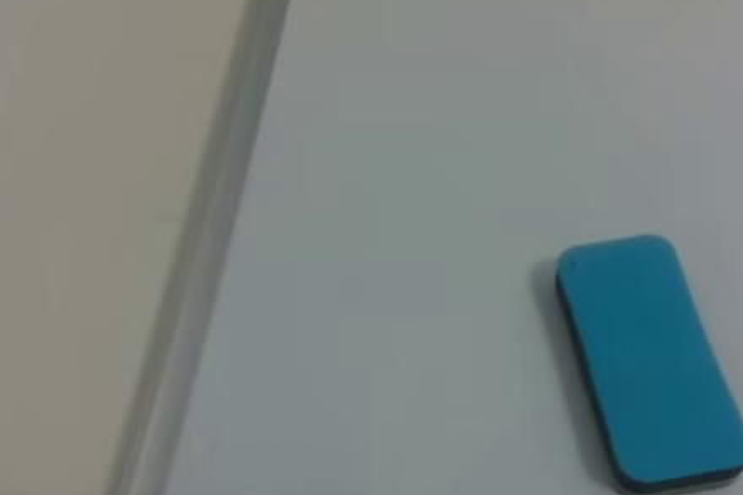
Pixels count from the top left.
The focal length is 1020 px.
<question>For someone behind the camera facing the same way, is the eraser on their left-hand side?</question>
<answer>no</answer>
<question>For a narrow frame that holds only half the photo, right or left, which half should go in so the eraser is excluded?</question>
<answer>left</answer>
